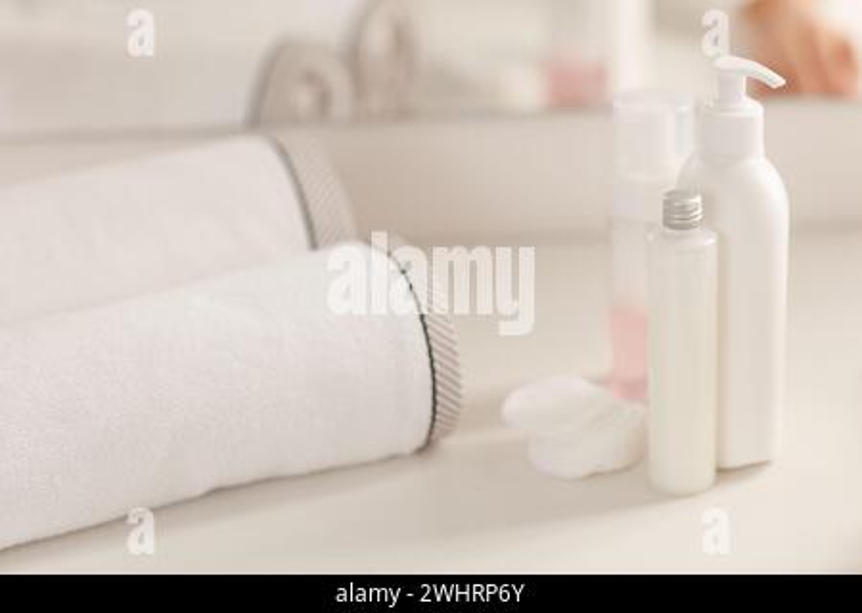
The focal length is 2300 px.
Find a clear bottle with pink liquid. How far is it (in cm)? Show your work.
Pixel: (635, 221)
Opposite edges: (623, 397), (654, 90)
Span in the image = sqrt((654 - 623)^2 + (397 - 90)^2) = 309 px
True span: about 15.8 cm
Distance = focal length * true span / span in the image = 2300 * 15.8 / 309 = 117.6 cm
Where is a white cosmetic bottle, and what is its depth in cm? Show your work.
Pixel: (744, 263)
Opposite edges: (728, 56), (755, 462)
Span in the image = sqrt((755 - 728)^2 + (462 - 56)^2) = 407 px
True span: about 19.4 cm
Distance = focal length * true span / span in the image = 2300 * 19.4 / 407 = 109.6 cm
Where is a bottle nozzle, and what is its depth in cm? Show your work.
Pixel: (738, 77)
Opposite edges: (719, 79), (780, 75)
Span in the image = sqrt((780 - 719)^2 + (79 - 75)^2) = 61 px
True span: about 2.9 cm
Distance = focal length * true span / span in the image = 2300 * 2.9 / 61 = 109.3 cm
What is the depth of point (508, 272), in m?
1.402
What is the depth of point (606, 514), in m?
1.109
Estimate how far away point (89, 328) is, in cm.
112.2
